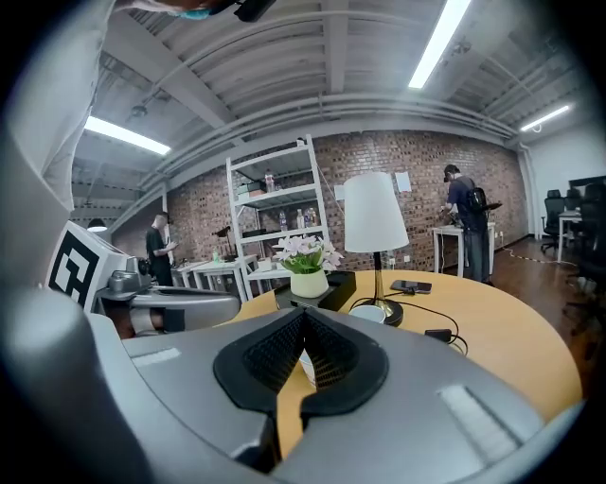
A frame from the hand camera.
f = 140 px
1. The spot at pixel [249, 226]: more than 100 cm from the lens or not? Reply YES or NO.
YES.
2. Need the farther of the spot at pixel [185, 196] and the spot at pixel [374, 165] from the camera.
spot at pixel [185, 196]
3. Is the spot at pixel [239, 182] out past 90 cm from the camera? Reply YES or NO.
YES.
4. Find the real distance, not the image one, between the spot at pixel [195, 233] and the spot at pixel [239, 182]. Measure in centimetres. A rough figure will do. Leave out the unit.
130
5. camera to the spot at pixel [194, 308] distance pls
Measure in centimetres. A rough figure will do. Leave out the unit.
10
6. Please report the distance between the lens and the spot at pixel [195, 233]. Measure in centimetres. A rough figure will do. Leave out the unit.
229
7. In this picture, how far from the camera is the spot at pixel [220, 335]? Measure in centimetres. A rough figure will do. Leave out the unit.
7
